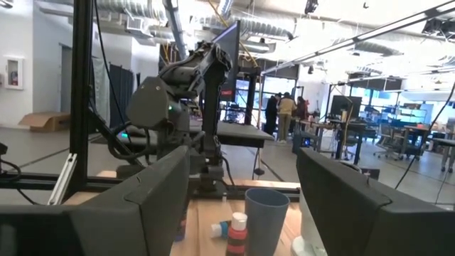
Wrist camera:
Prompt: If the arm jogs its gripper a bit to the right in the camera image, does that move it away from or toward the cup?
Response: Toward

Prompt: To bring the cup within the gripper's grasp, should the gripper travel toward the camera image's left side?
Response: No

